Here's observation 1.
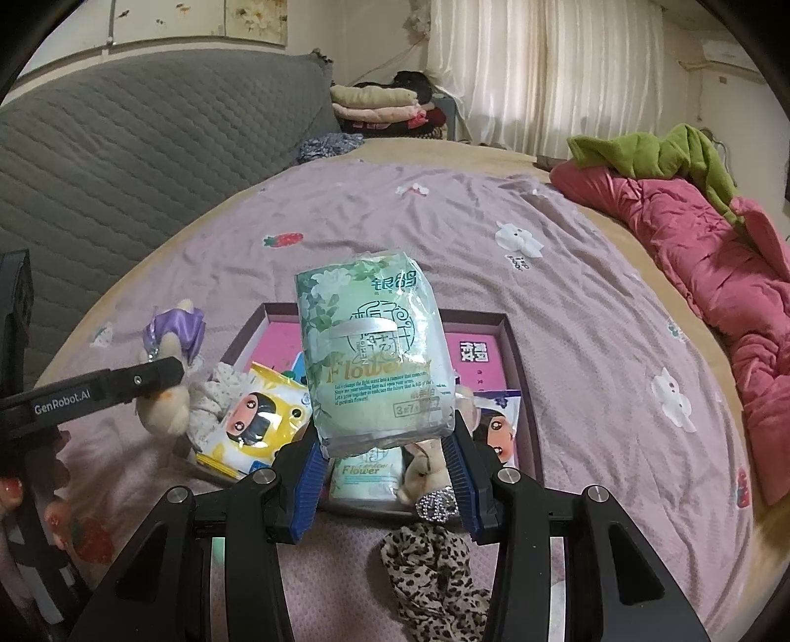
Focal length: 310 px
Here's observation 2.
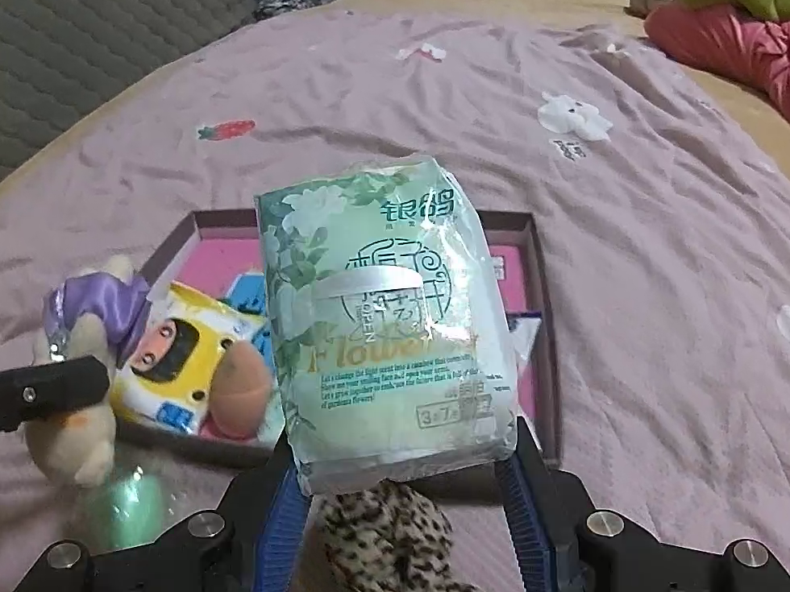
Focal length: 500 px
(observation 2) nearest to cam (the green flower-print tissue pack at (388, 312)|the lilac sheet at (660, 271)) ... The green flower-print tissue pack
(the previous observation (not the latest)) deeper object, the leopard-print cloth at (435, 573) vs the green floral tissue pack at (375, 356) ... The leopard-print cloth
